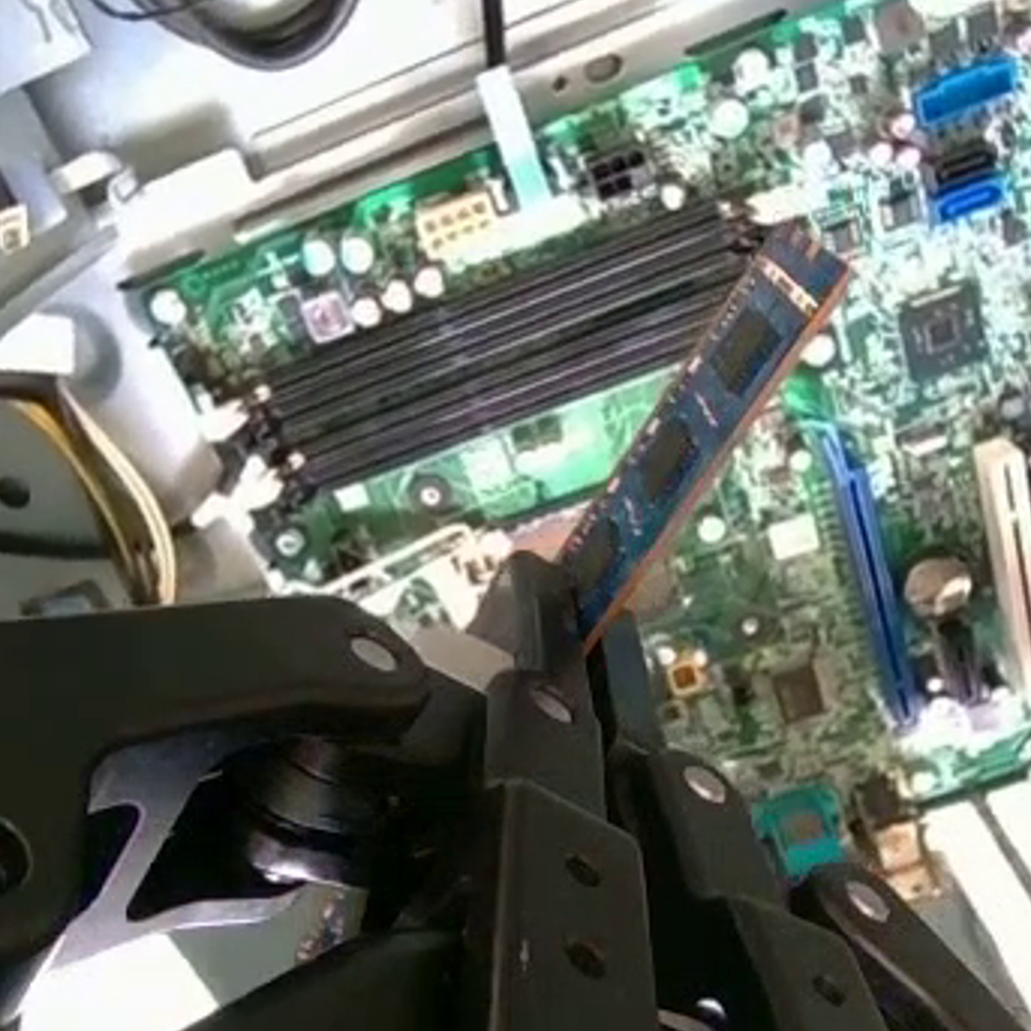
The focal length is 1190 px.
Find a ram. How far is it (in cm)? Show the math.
Location: (707, 434)
Opposite edges: (577, 605), (819, 242)
Size in the image = √((819 − 577)² + (605 − 242)²) = 436 px
Actual size ≈ 5.0 cm
Distance = focal length × actual size / size in the image = 1190 × 5.0 / 436 = 13.6 cm
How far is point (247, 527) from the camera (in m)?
0.351
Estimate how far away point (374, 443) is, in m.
0.325
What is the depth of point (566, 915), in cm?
8.5
